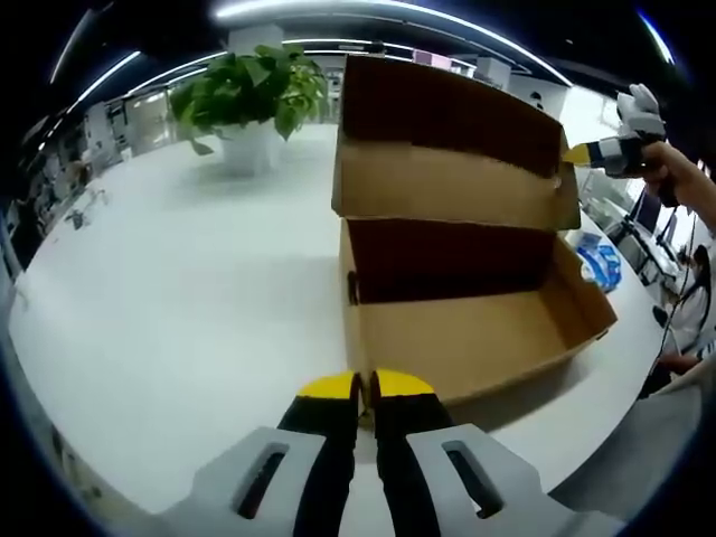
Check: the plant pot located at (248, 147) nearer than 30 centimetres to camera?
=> Nope.
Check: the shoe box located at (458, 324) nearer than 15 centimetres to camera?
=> Nope.
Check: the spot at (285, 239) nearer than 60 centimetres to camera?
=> Yep.
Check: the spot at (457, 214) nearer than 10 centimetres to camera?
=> Nope.
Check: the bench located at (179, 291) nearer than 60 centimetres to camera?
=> Yep.
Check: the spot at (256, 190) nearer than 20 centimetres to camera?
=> Nope.
